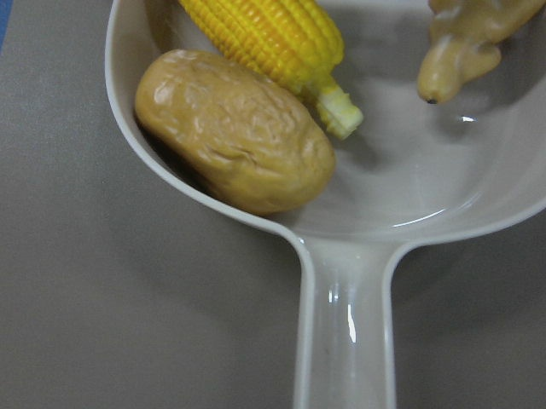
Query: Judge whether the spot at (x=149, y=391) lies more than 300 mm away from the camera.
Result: No.
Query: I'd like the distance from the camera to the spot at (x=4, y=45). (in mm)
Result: About 228 mm.
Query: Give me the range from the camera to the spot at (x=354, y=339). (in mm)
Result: About 135 mm.
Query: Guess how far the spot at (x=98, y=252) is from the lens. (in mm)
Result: About 204 mm.
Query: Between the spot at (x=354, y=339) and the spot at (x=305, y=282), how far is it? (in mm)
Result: About 26 mm.
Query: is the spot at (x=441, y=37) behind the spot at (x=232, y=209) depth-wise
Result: Yes.
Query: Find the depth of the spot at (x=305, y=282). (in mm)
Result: About 133 mm.
